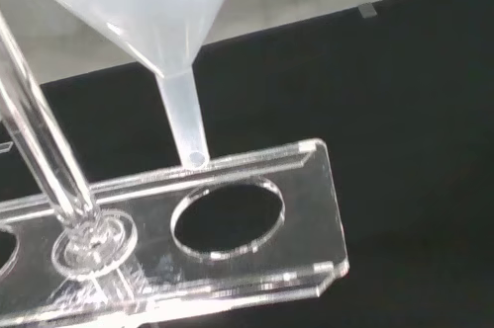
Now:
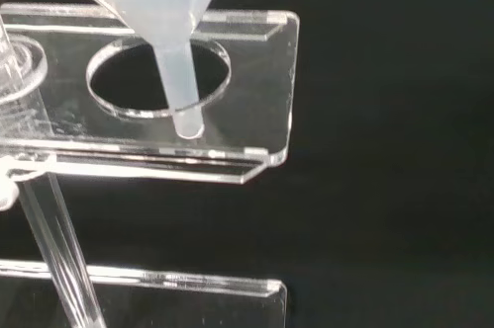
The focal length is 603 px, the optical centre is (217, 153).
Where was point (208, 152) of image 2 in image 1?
[283, 275]
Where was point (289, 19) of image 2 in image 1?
[317, 145]
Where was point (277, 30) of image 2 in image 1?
[310, 156]
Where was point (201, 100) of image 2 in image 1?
[268, 231]
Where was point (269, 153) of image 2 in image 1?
[334, 265]
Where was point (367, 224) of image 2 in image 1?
[433, 294]
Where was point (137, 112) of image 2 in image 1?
[220, 253]
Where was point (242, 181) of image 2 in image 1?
[317, 294]
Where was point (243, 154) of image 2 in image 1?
[312, 271]
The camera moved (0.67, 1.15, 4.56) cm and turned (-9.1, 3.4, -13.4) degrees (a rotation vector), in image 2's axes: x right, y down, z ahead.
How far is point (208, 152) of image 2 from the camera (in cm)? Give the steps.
Match in image 1: (283, 275)
Lens distortion: small
With the camera's turn undone = (283, 275) rotated by (9.1, -3.4, 13.4) degrees = (228, 186)
Shift in y = 186 - 152 = 34 px
Pixels from centre = 186 - 153 = 33 px
Depth = (focal length * move down - pixels from centre * move ahead) / shift = (603 * 1.15 - 33 * 4.56) / 34 = (693.45 - 150.48) / 34 = 542.97 / 34 = 16.0 cm
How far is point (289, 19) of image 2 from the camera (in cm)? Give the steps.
Match in image 1: (317, 145)
Lens distortion: small
With the camera's turn undone = (317, 145) rotated by (9.1, -3.4, 13.4) degrees = (292, 69)
Shift in y = 69 - 19 = 50 px
Pixels from centre = 69 - 153 = -84 px
Depth = (focal length * move down - pixels from centre * move ahead) / shift = (603 * 1.15 - (-84) * 4.56) / 50 = (693.45 - (-383.04)) / 50 = 1076.49 / 50 = 21.5 cm
